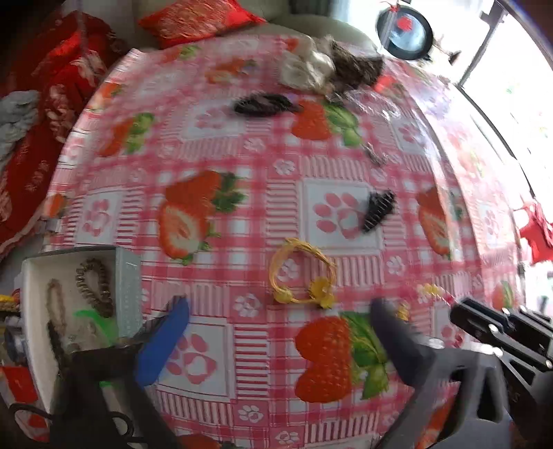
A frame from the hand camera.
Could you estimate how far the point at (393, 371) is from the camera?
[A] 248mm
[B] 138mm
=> B
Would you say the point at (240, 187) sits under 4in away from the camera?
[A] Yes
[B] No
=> B
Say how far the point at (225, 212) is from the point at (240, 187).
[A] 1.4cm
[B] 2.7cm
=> B
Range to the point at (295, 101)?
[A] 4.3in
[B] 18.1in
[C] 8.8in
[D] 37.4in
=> C
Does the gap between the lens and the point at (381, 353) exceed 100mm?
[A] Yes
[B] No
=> A
